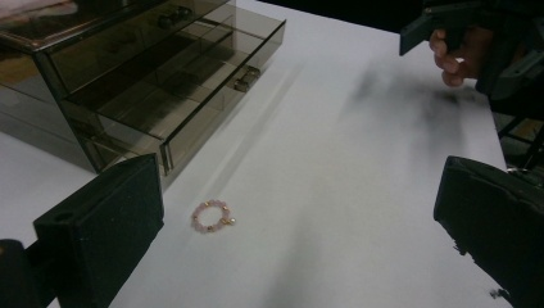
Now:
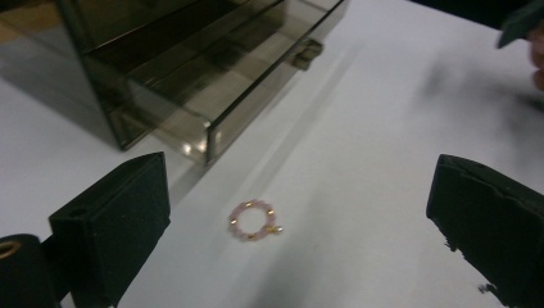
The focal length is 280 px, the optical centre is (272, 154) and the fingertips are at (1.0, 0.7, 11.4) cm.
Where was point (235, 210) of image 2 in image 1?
[196, 210]
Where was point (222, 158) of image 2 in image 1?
[185, 169]
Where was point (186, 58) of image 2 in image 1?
[147, 92]
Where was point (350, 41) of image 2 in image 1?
[294, 62]
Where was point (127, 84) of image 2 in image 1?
[98, 118]
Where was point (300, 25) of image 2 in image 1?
[243, 54]
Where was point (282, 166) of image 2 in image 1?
[235, 171]
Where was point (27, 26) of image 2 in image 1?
[3, 80]
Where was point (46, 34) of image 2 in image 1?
[23, 85]
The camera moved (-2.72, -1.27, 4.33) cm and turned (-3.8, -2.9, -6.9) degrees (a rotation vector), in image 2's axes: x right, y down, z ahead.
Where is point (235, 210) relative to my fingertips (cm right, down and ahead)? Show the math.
Same point in image 1: (196, 210)
Lens distortion: small
Without the rotation = (196, 210) rotated by (3.8, 2.9, 6.9) degrees = (207, 182)
Parallax in x = 207 - 235 = -28 px
Pixels from centre = 207 - 272 = -65 px
Depth = (focal length * move right - pixels from centre * move ahead) / parallax = (280 * (-2.72) - (-65) * 4.33) / (-28) = (-761.6 - (-281.45)) / (-28) = -480.15 / (-28) = 17.1 cm
Right of the camera = (x - centre x) * depth / focal length = (235 - 272) * 17.1 / 280 = -2.3 cm
Down from the camera = (y - centre y) * depth / focal length = (210 - 154) * 17.1 / 280 = 3.4 cm
From the fingertips = (right, down, depth) - fingertips = (-2.3, 3.4, 17.1) - (1.0, 0.7, 11.4) = (-3.3, 2.7, 5.7) cm
Between the fingers? no
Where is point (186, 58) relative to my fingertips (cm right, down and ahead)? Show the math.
Same point in image 1: (147, 92)
Lens distortion: small, but the shift is too small to rely on once the turn is undone
Estimated depth: about 19.8 cm
Right of the camera = (x - centre x) * depth / focal length = (186 - 272) * 19.8 / 280 = -6.1 cm
Down from the camera = (y - centre y) * depth / focal length = (58 - 154) * 19.8 / 280 = -6.8 cm
From the fingertips = (right, down, depth) - fingertips = (-6.1, -6.8, 19.8) - (1.0, 0.7, 11.4) = (-7.1, -7.5, 8.4) cm
Between the fingers? no
